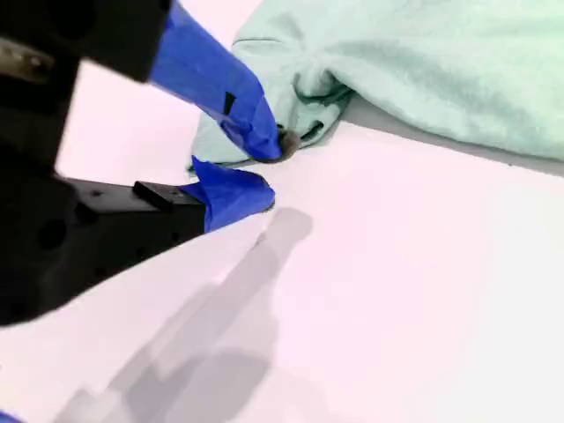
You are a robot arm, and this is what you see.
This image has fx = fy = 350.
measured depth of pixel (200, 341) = 0.126 metres
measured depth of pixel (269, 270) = 0.131 metres
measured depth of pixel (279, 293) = 0.123 metres
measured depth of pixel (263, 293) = 0.126 metres
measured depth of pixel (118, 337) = 0.145 metres
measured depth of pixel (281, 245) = 0.136 metres
